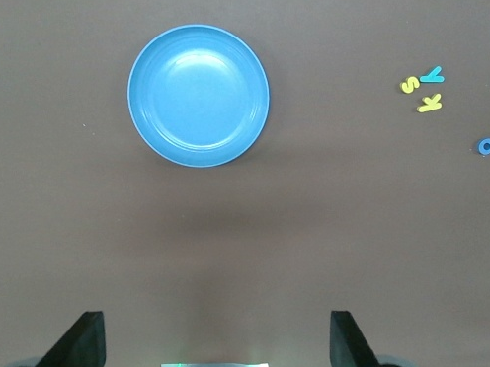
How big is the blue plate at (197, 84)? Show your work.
Physical size ~ 19.6 cm
Edges: (198, 25), (198, 166)
Apparent size = 166 - 25 = 141 px
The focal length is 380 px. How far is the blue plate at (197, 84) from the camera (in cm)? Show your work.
Depth = focal length * physical size / apparent size = 380 * 19.6 / 141 = 52.8 cm
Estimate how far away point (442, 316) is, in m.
0.67
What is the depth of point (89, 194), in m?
0.60
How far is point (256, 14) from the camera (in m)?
0.53
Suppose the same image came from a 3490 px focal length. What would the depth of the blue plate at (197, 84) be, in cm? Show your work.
Depth = focal length * physical size / apparent size = 3490 * 19.6 / 141 = 485.1 cm
